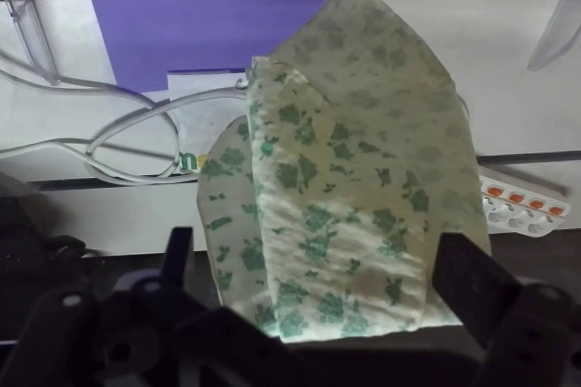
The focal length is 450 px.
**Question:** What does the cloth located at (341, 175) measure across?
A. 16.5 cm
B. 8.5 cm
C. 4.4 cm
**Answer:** A. 16.5 cm

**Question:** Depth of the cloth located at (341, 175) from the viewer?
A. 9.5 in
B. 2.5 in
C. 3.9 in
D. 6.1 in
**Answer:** A. 9.5 in

